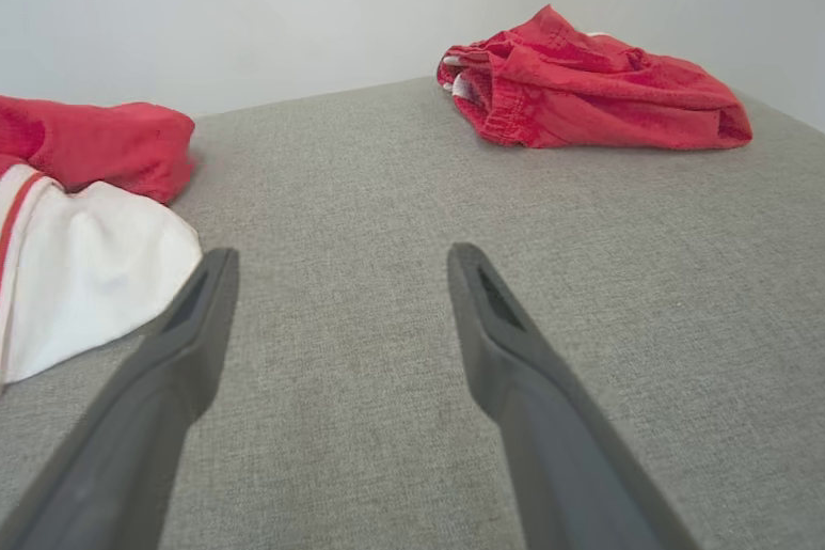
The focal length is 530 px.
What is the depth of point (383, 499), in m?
0.163
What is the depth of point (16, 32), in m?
0.530
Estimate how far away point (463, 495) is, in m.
0.160
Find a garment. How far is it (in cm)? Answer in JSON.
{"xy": [553, 85], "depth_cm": 28.5}
